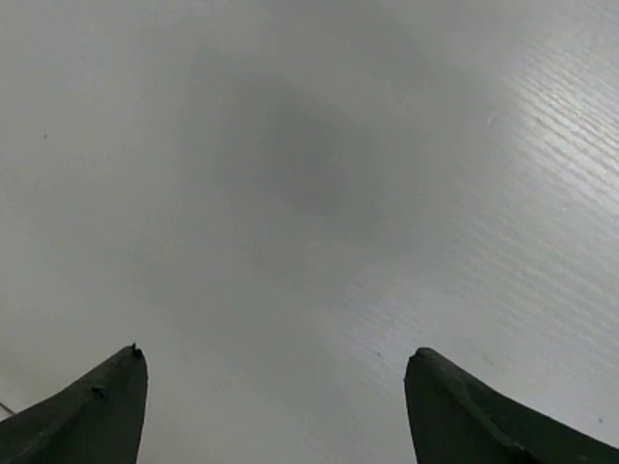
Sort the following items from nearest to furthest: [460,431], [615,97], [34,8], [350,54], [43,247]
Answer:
1. [460,431]
2. [615,97]
3. [350,54]
4. [34,8]
5. [43,247]

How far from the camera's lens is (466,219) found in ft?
0.993

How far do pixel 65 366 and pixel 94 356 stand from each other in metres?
0.026

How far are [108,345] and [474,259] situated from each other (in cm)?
23.1

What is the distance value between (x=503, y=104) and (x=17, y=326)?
0.329 meters

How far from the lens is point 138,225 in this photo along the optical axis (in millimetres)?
351

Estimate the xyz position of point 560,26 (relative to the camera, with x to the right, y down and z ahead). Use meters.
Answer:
(0.110, -0.090, 0.273)

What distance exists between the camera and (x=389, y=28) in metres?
0.291

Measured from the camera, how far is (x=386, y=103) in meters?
0.300

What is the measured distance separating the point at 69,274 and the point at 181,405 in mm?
108

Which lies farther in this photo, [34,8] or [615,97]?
[34,8]

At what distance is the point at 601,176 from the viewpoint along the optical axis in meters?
0.283

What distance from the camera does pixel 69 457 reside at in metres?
0.091

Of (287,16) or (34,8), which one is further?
(34,8)

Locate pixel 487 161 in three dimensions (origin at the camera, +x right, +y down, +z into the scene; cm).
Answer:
(8.5, -3.3, 29.4)

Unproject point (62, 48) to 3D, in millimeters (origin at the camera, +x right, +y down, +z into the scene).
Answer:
(-138, -102, 337)

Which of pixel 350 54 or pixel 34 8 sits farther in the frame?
pixel 34 8

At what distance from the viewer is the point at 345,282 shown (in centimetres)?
32.7

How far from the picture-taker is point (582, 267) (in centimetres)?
29.4

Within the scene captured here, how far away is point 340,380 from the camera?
0.342 m

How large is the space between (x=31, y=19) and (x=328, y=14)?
0.170 metres

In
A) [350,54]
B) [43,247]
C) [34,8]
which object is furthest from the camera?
[43,247]

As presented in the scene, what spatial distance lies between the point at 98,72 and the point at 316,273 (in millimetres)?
164
